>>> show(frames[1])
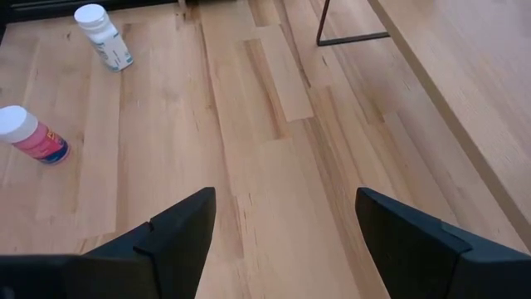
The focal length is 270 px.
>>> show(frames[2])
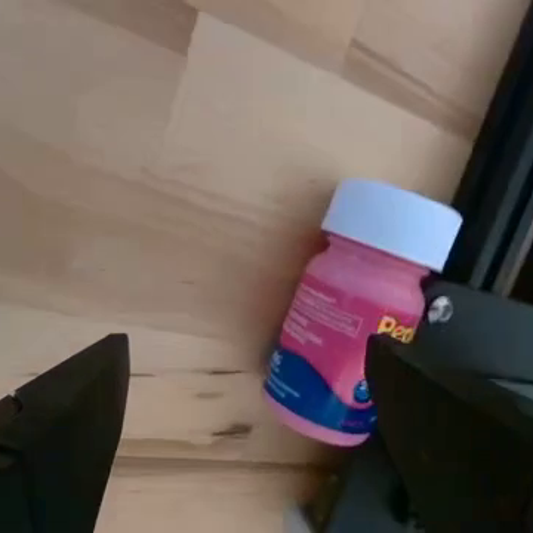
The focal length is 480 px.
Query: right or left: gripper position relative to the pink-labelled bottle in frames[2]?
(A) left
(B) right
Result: (A)
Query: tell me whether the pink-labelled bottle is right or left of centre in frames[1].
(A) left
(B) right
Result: (A)
